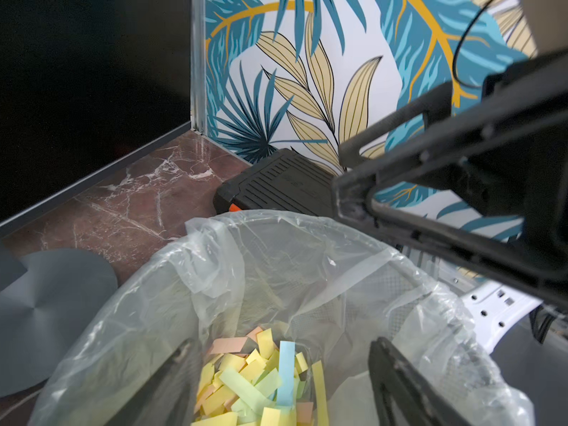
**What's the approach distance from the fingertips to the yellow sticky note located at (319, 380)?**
Around 10.4 cm to go.

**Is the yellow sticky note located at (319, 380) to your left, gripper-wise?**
nope

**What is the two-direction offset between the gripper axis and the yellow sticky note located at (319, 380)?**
Move 4.1 cm right and 20.5 cm down.

